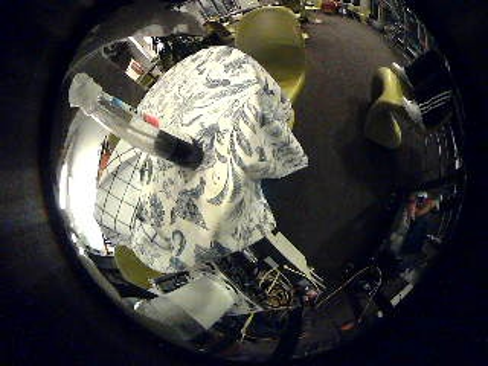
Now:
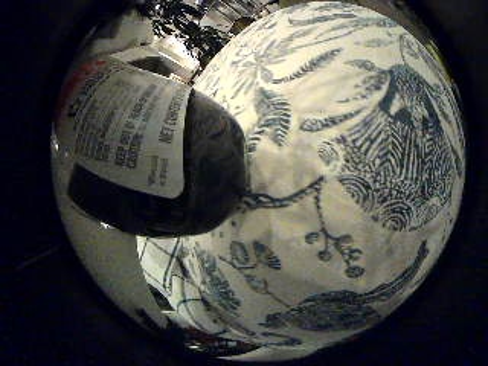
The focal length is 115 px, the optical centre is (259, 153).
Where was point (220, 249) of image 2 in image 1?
[159, 188]
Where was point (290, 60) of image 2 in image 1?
[189, 115]
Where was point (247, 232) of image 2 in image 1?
[167, 176]
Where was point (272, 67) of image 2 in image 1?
[184, 116]
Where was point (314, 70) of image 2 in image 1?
[191, 124]
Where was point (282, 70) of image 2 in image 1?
[185, 120]
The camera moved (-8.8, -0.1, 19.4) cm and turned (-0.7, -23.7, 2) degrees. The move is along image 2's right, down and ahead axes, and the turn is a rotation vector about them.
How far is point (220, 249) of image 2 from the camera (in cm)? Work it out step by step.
Match in image 1: (159, 188)
Lens distortion: too large to triangulate
Estimated depth ≈ 7.7 cm
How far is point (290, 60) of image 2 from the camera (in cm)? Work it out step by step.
Match in image 1: (189, 115)
Lens distortion: too large to triangulate
Estimated depth ≈ 8.8 cm
